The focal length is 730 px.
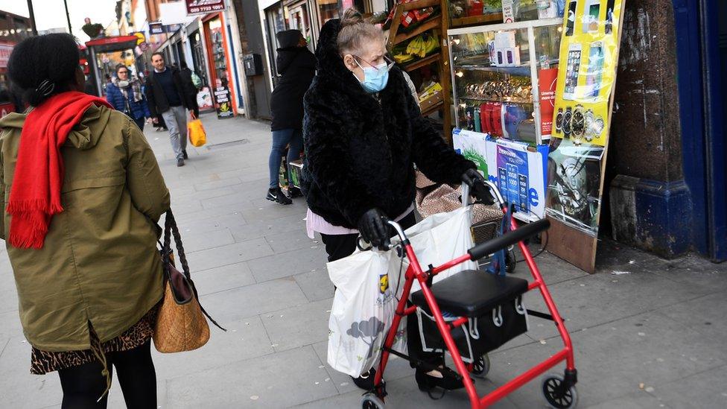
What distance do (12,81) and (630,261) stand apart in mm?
3864

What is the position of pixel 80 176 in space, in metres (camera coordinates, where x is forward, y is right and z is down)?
(2.53, -0.98, -0.10)

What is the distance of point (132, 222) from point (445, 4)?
452 centimetres

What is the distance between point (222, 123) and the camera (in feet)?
63.6

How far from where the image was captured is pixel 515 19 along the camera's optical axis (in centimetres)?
563

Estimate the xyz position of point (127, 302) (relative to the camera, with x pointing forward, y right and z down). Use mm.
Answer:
(2645, -856, 354)

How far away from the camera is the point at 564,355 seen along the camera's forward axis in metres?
2.79

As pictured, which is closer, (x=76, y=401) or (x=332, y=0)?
(x=76, y=401)

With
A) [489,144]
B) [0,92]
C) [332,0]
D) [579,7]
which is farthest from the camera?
[0,92]

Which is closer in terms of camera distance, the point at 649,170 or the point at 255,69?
the point at 649,170

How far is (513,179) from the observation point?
18.0ft

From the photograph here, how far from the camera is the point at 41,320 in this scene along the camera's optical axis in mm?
2572

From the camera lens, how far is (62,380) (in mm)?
2695

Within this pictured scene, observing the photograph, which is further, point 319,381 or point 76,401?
point 319,381

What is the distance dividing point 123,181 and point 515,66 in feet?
11.6

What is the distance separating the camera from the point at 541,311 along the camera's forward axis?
14.0ft

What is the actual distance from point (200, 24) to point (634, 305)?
2156 centimetres

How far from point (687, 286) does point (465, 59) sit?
8.86ft

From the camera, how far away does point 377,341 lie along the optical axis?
3.11 metres

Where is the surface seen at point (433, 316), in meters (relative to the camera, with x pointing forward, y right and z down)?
(2.82, 0.27, 0.44)

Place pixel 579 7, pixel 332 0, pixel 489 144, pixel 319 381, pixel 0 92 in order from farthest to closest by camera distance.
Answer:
pixel 0 92, pixel 332 0, pixel 489 144, pixel 579 7, pixel 319 381

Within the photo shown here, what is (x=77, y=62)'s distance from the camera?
8.54 feet

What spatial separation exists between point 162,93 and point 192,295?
9.45 m
